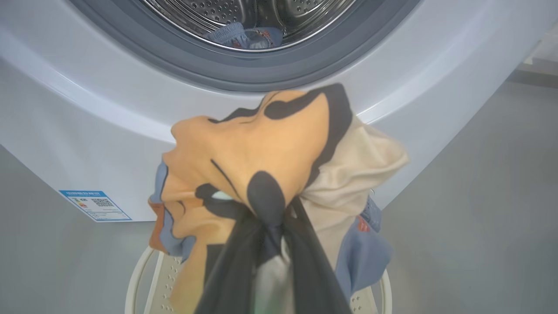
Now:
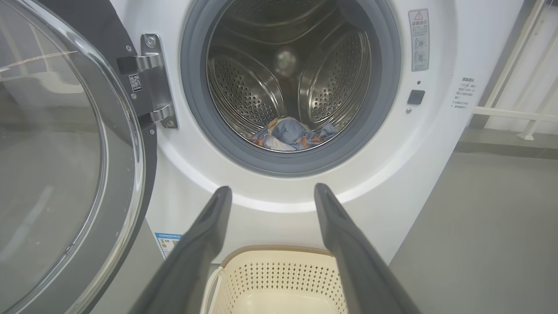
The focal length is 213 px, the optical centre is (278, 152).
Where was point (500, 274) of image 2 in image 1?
[513, 214]
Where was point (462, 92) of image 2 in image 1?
out of view
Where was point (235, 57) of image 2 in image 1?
out of view
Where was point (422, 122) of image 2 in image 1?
out of view
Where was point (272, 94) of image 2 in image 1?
out of view
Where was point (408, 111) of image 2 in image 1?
out of view
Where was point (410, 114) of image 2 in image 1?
out of view
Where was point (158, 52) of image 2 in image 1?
out of view
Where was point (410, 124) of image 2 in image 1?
out of view
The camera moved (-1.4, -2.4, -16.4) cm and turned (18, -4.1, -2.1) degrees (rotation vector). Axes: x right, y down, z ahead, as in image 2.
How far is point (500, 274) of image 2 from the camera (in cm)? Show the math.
Match in image 1: (513, 214)
Lens distortion: too large to triangulate
Estimated depth ≈ 51.4 cm
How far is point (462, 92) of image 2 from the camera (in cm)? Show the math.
Match in image 1: out of view, so can't triangulate
Estimated depth ≈ 29.4 cm
